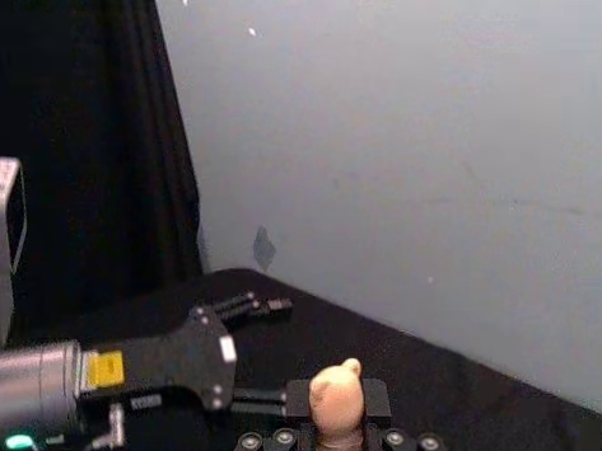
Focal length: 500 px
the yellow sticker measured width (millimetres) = 21
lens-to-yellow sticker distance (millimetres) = 313
